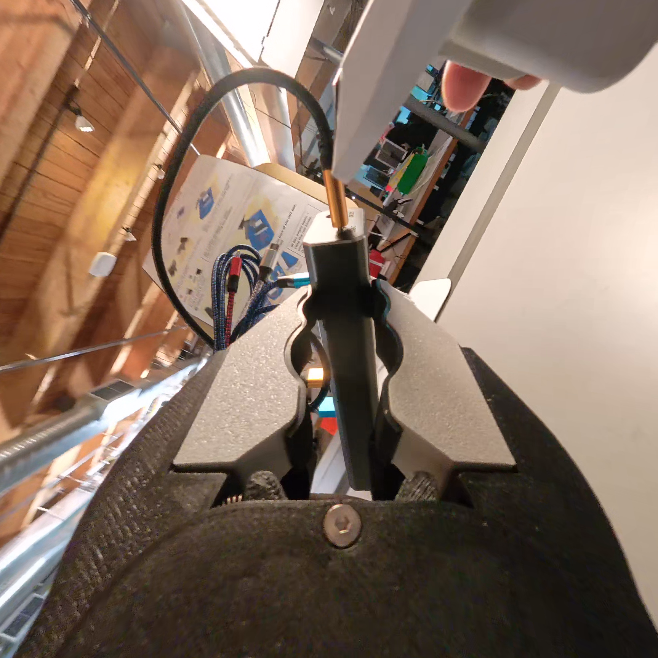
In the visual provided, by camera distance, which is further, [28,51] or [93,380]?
[93,380]

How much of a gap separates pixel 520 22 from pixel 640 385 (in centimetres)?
17.6

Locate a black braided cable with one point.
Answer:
(160, 205)

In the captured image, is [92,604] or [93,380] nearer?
[92,604]

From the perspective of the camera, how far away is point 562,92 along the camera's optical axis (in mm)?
376

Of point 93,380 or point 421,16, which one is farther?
point 93,380

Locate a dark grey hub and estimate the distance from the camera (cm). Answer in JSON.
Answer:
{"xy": [342, 332], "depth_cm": 12.9}

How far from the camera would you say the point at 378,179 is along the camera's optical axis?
12.039ft

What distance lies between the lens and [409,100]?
1.915 feet

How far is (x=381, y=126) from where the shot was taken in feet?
0.243

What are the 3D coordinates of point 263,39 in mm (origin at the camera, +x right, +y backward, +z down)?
(-117, -546, -532)

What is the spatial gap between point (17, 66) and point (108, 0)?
3.608 feet

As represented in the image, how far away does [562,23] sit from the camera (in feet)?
0.199

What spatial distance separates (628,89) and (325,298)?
0.369 m

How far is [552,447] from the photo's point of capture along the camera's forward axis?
66 mm

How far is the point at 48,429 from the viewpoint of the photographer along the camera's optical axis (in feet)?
10.492

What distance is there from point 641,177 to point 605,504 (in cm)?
22.1

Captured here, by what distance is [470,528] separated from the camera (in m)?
0.050

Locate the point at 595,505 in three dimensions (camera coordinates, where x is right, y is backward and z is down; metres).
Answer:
(0.049, -0.056, 0.032)
